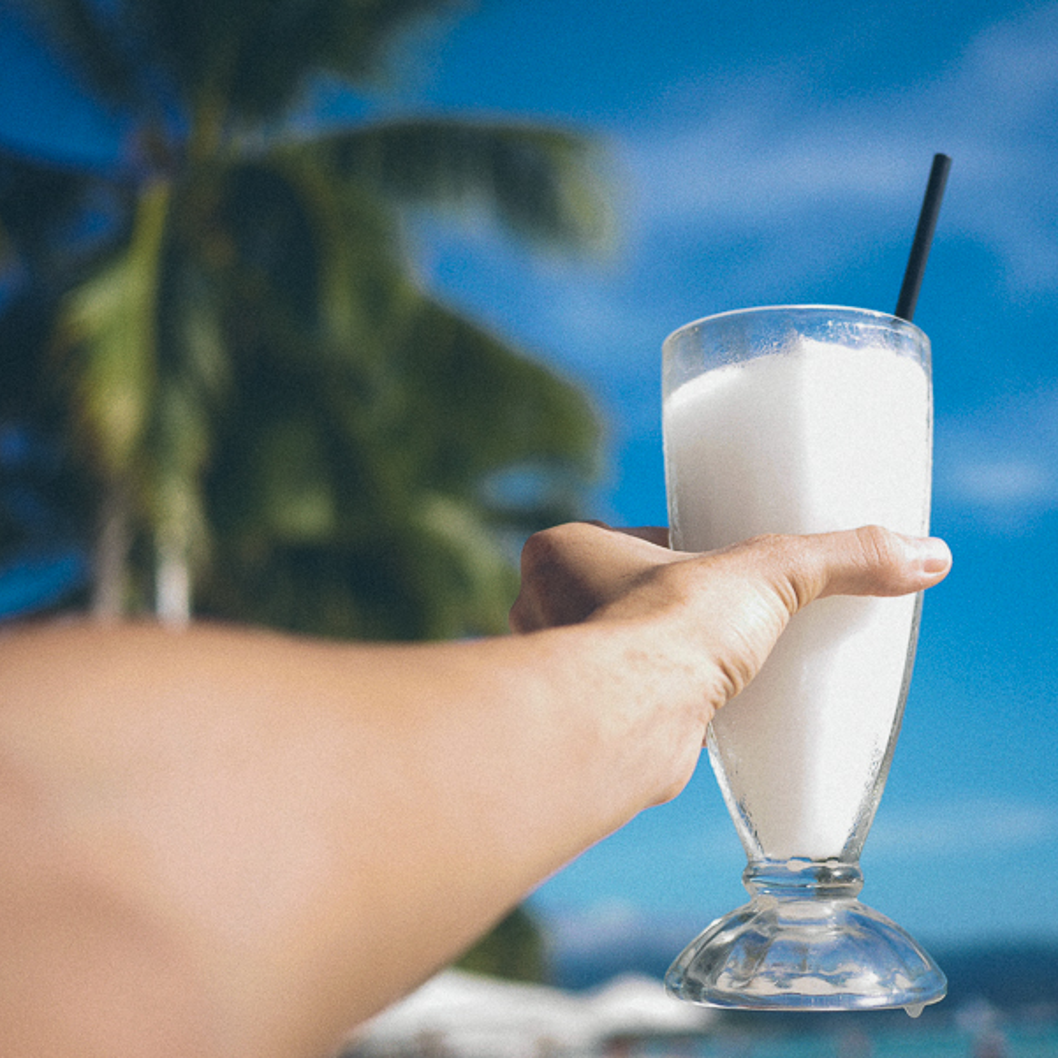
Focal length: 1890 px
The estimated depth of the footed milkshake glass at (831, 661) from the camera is 19.6 inches.
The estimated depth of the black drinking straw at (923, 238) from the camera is 20.8 inches.
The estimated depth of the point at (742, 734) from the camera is 19.7 inches.
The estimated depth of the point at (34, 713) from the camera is 12.6 inches.
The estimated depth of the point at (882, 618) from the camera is 19.8 inches.
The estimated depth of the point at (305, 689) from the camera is 13.3 inches.
